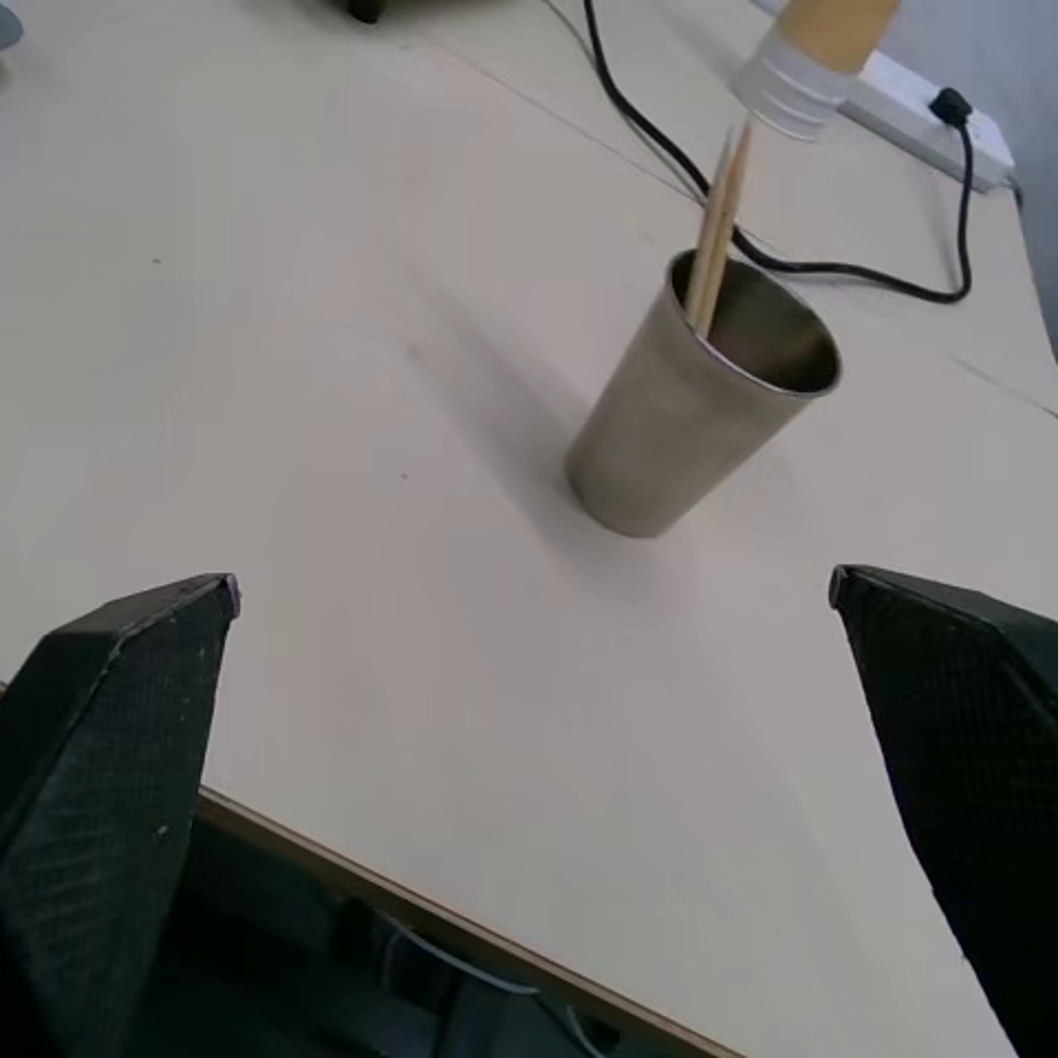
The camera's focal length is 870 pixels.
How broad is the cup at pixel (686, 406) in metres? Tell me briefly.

It's about 0.051 m across.

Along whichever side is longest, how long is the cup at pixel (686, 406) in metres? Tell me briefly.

My estimate is 0.095 m.

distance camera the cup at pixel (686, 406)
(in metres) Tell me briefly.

About 0.253 m from the camera.

